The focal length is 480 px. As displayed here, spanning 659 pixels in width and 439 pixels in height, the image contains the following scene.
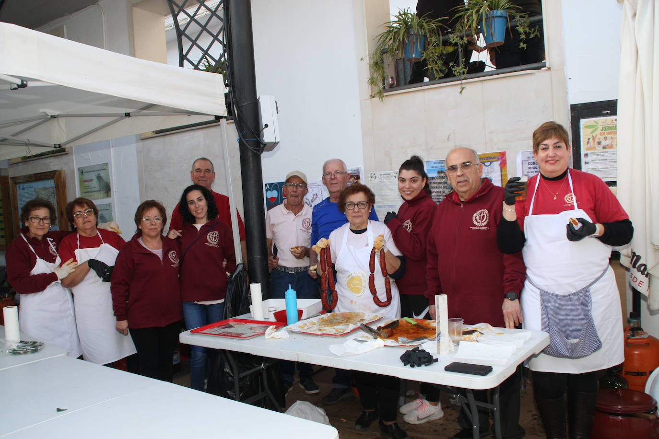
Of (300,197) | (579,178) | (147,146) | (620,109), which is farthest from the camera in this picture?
(147,146)

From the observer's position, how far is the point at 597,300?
2.77 m

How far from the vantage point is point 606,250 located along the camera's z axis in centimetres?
282

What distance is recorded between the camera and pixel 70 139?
4723mm

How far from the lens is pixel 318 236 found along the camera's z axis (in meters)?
4.29

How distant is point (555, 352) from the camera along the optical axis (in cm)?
279

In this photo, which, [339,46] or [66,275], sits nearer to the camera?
[66,275]

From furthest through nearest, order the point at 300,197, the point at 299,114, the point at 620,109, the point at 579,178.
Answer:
1. the point at 299,114
2. the point at 300,197
3. the point at 620,109
4. the point at 579,178

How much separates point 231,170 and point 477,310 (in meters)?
4.17

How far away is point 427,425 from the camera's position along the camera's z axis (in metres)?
3.68

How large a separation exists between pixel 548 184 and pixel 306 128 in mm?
3400

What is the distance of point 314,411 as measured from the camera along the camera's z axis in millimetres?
3279

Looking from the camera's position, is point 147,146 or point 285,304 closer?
point 285,304

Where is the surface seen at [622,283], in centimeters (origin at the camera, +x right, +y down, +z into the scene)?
(249, 54, 409)

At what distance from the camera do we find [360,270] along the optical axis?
11.0 ft

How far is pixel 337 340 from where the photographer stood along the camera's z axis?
273 centimetres

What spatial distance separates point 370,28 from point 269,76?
1453 mm

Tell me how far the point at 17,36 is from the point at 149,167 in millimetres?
4521

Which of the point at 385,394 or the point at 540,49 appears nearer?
the point at 385,394

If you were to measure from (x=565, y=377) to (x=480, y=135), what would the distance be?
253 centimetres

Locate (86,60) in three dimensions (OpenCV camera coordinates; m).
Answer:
(-1.49, -0.98, 2.96)

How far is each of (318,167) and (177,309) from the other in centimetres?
248

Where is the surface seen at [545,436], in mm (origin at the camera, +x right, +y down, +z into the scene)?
(1521, 1534, 3398)
